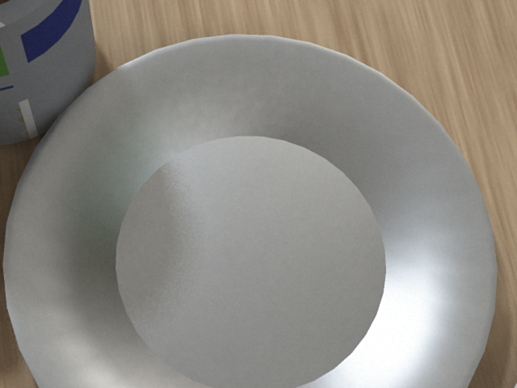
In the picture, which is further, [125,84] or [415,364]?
[125,84]

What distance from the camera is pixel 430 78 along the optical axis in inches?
16.37

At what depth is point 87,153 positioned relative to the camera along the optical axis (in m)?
0.38

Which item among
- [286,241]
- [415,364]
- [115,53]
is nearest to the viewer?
[415,364]

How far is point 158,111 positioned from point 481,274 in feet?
0.47

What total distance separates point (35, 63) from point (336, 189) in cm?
12.9

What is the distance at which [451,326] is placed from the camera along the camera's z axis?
35.9 cm

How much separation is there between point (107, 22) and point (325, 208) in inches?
4.93

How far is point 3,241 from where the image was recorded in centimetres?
37.2

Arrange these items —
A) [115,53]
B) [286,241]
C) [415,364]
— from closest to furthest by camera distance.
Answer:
[415,364]
[286,241]
[115,53]

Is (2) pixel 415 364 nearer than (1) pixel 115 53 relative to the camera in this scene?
Yes

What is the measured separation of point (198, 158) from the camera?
15.28 inches

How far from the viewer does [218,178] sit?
15.18 inches

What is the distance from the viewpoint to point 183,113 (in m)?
0.39

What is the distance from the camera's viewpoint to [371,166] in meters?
0.39

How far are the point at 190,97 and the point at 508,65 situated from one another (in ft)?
0.47

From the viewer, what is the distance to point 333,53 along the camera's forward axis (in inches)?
15.61

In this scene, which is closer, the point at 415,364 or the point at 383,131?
the point at 415,364

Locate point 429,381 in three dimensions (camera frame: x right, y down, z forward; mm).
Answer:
(62, 68, 350)

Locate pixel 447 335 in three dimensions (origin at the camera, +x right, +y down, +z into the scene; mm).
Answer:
(71, 53, 358)

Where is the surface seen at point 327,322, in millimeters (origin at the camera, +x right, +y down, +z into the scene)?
(26, 49, 366)

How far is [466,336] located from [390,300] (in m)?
0.03

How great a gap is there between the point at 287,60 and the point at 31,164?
11.1cm
